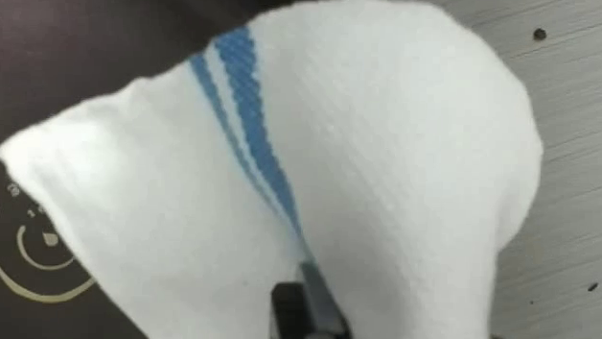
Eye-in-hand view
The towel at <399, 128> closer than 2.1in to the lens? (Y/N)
N.
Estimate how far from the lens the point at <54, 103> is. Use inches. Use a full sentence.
In this image, the depth of the point at <54, 103> is roughly 12.3in.
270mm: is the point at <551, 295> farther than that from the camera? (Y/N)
Y.
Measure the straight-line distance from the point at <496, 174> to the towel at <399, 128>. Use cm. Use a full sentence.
The vector from the point at <496, 174> to the towel at <399, 128> has a length of 2.1cm.
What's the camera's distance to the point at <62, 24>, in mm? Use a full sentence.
Along the camera's viewing axis, the point at <62, 24> is 308mm out.
